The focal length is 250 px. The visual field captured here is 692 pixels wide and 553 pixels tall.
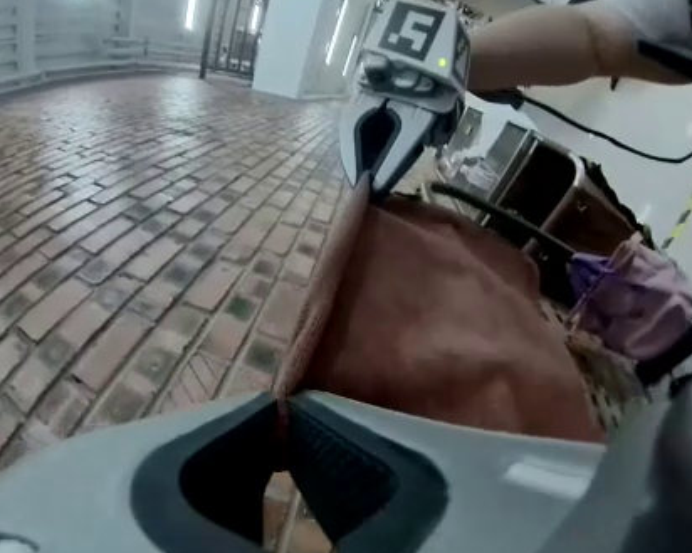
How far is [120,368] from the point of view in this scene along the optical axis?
218 millimetres

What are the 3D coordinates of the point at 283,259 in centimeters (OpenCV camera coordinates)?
(-12.2, -3.3, 48.3)

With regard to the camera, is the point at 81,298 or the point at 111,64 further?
the point at 111,64

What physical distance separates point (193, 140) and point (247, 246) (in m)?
0.689

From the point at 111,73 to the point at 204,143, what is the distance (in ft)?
12.158

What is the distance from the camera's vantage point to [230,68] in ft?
8.712

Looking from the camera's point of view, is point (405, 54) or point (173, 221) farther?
point (173, 221)

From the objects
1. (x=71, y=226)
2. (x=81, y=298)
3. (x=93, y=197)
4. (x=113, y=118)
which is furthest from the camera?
(x=113, y=118)

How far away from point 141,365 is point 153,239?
0.257 metres

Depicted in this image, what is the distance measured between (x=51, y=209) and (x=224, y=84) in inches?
119.75

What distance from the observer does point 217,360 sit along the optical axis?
290 mm

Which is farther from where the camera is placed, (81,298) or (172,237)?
(172,237)

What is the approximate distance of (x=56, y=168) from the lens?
1.268 ft

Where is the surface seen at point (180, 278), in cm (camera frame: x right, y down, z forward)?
(-26.4, 0.3, 35.1)

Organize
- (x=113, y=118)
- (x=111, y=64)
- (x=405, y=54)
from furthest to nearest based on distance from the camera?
1. (x=111, y=64)
2. (x=113, y=118)
3. (x=405, y=54)

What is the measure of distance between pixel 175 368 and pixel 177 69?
4.593 meters

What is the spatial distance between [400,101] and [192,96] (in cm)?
208.9

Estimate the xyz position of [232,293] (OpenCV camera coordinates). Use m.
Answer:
(-0.179, 0.028, 0.376)

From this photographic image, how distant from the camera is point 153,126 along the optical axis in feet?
2.589

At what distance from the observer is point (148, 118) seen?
0.855 m

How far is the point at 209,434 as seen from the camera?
63 millimetres

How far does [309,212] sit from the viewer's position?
66.4cm

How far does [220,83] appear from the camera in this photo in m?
2.400
